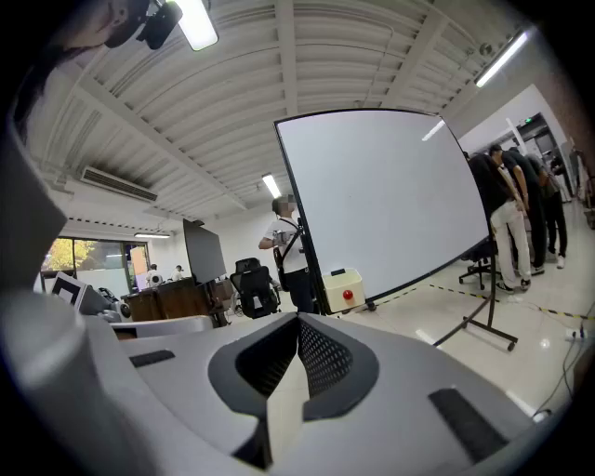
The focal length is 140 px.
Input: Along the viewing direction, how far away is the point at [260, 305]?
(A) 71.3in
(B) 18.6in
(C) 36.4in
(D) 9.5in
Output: (A) 71.3in
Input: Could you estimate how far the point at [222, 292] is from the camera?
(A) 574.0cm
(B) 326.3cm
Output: (B) 326.3cm
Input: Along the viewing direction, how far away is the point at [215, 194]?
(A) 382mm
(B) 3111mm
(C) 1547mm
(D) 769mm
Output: (B) 3111mm
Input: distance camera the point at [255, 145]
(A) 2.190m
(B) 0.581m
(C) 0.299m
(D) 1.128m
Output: (A) 2.190m
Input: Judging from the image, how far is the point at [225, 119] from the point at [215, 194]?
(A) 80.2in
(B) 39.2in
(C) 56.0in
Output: (A) 80.2in
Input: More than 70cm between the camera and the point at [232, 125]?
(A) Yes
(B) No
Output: (A) Yes
